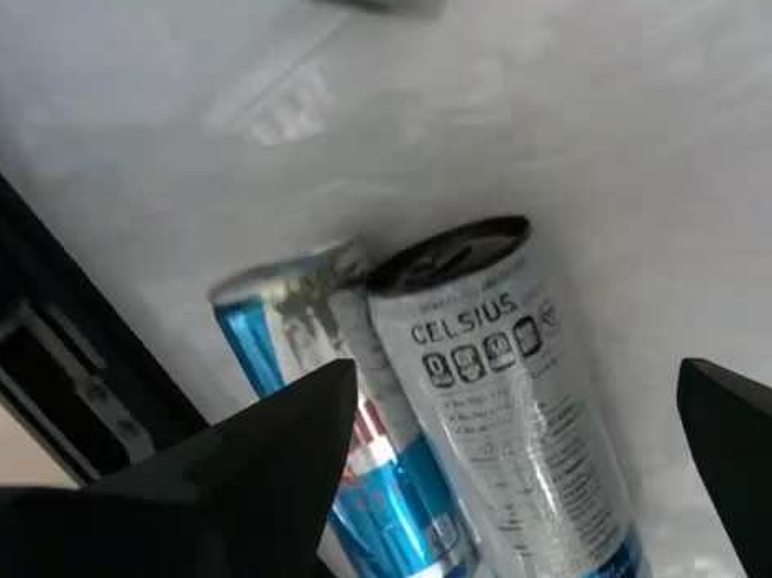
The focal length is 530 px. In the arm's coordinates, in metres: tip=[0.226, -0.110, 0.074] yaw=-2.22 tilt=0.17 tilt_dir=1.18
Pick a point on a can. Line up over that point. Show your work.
Can: pixel (470, 322)
Spot straight below the gripper: (522, 310)
Gap right in the picture ≈ -0.013 m
Gap up in the picture ≈ -0.001 m
Picture right, in the arm's axes = (cos(yaw), sin(yaw)) = (cos(-2.22), sin(-2.22)) = (-0.605, -0.797)
Picture up, in the arm's axes = (-sin(yaw), cos(yaw)) = (0.797, -0.605)
Move = gap right · picture right + gap up · picture up = -0.013 · (-0.605, -0.797) + (-0.001) · (0.797, -0.605) = (0.007, 0.011) m
Goal = tip + move = (0.226, -0.110) + (0.007, 0.011) = (0.233, -0.099) m
Distance to move = √(0.007² + 0.011²) = 0.013 m
Lined up before moving (within 0.02 m)? 0.013 < 0.02, so yes
